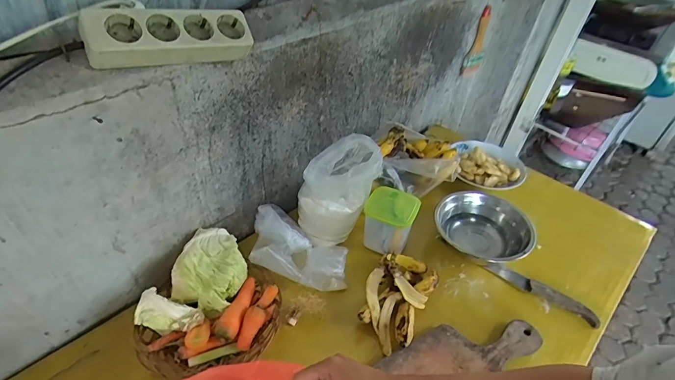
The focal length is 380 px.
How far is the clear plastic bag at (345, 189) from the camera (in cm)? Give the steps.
Endpoints: (368, 136), (313, 242)
True span ≈ 23.4 cm
Apparent span = √((368 − 313)² + (242 − 136)²) = 119 px
Depth = focal length × true span / apparent span = 380 × 23.4 / 119 = 74.7 cm
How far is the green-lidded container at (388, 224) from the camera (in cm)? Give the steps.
Endpoints: (399, 190), (374, 252)
True span ≈ 13.4 cm
Apparent span = √((399 − 374)² + (252 − 190)²) = 67 px
Depth = focal length × true span / apparent span = 380 × 13.4 / 67 = 76.0 cm
